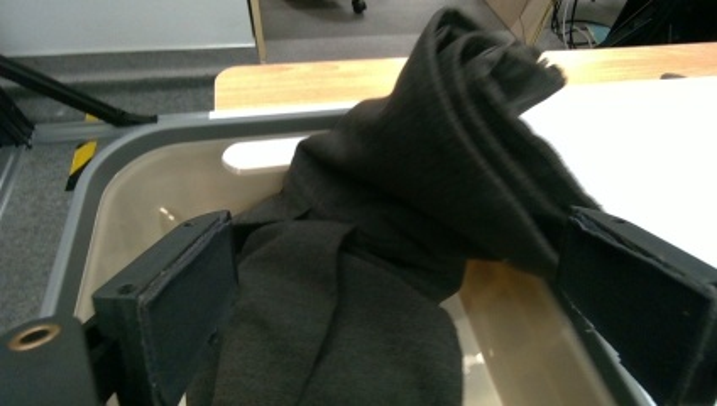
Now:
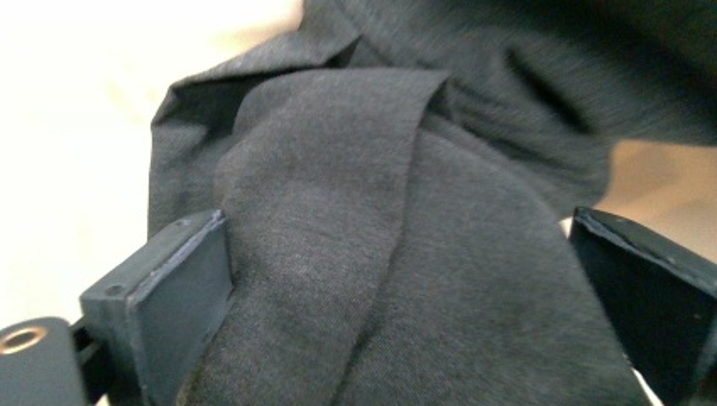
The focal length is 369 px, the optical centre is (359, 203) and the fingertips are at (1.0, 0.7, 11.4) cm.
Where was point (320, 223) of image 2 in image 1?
[296, 299]
